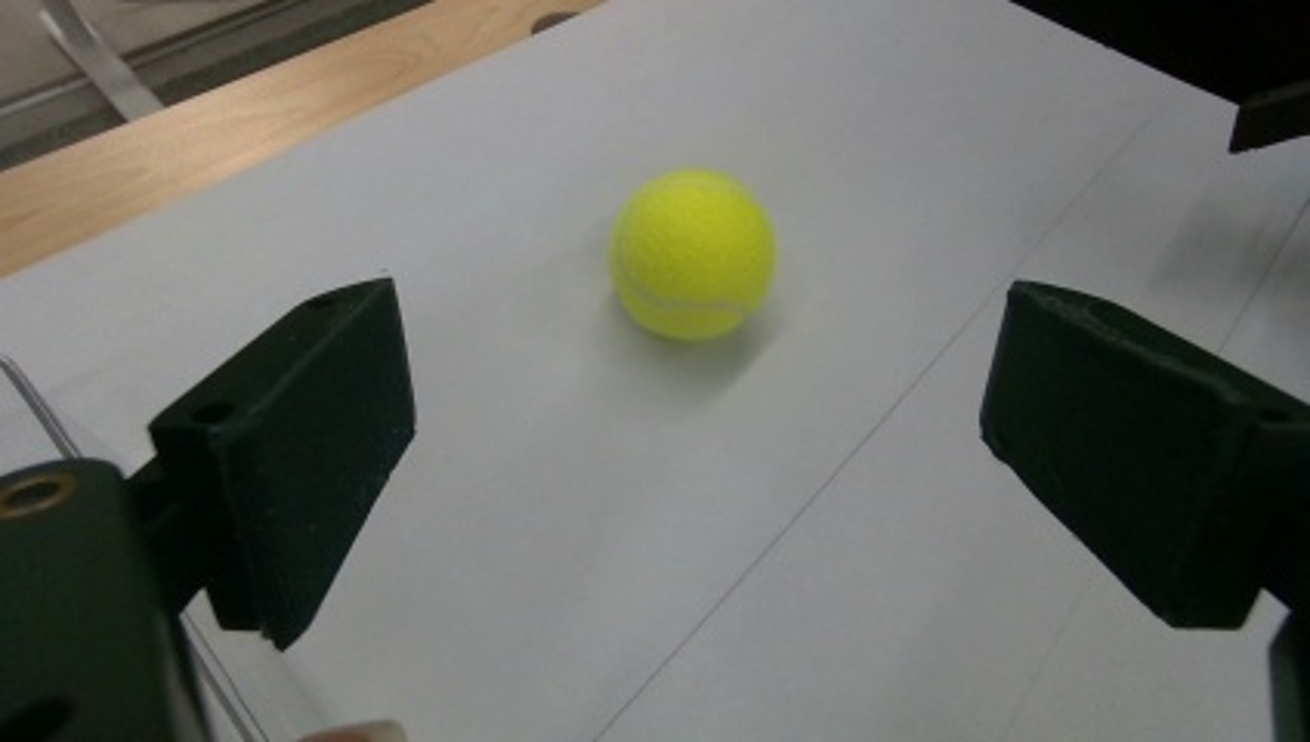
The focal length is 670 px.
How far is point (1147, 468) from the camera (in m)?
0.07
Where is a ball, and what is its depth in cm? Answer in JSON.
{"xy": [693, 251], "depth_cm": 24.2}
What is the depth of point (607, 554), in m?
0.23
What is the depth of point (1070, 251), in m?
0.34
